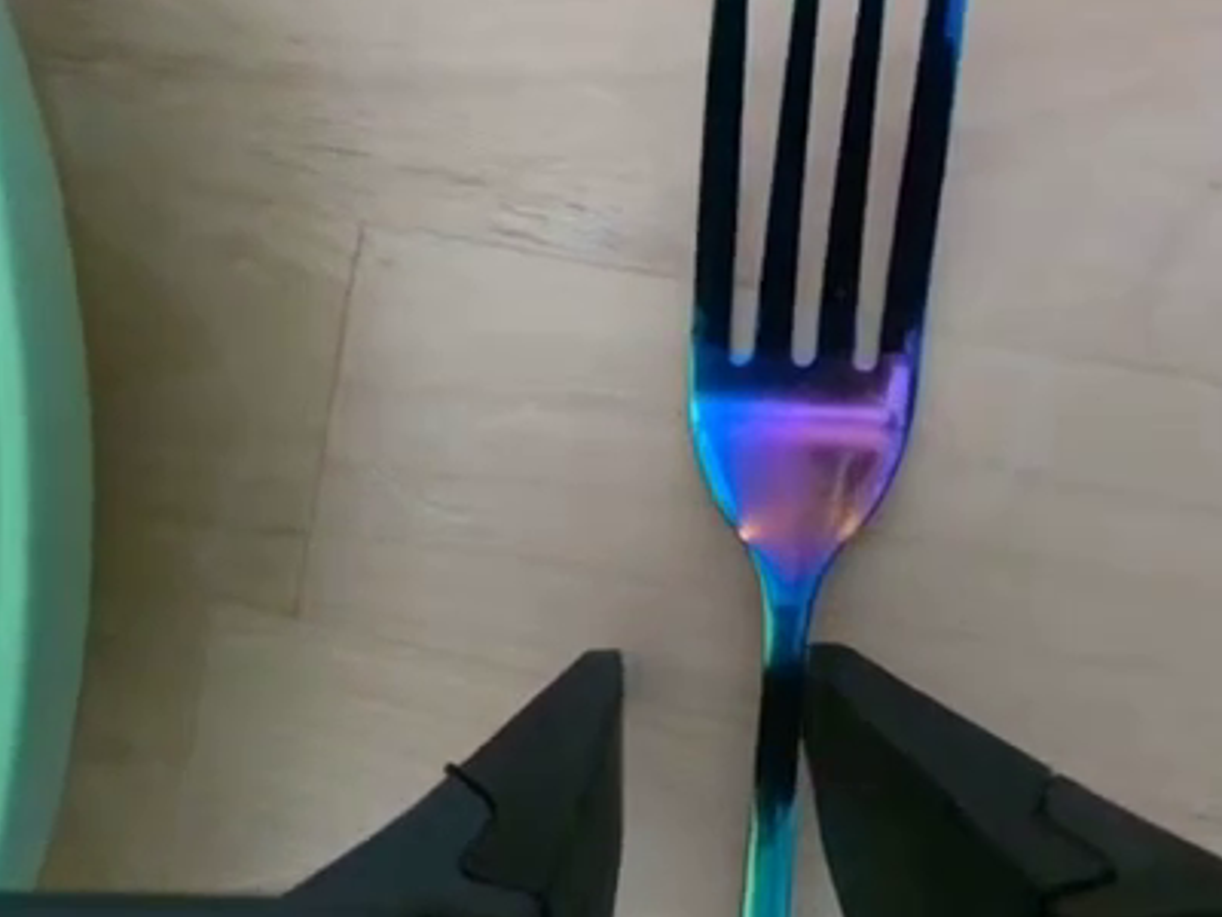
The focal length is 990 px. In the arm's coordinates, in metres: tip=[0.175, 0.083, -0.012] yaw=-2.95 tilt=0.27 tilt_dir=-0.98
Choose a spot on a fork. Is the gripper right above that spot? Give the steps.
Fork: pixel (808, 453)
Where the gripper would land: (716, 674)
Offset right in the image ≈ 0.009 m
Offset up in the image ≈ 0.026 m
Image right, in the arm's axes = (cos(yaw), sin(yaw)) = (cos(-2.95), sin(-2.95)) = (-0.982, -0.190)
Image up, in the arm's axes = (-sin(yaw), cos(yaw)) = (0.190, -0.982)
Move = offset right × image right + offset up × image up = 0.009 × (-0.982, -0.190) + 0.026 × (0.190, -0.982) = (-0.004, -0.027) m
Goal = tip + move = (0.175, 0.083) + (-0.004, -0.027) = (0.171, 0.056) m
Distance to move = √((-0.004)² + (-0.027)²) = 0.027 m
Lined up (within 0.02 m)? 0.027 ≥ 0.02, so no
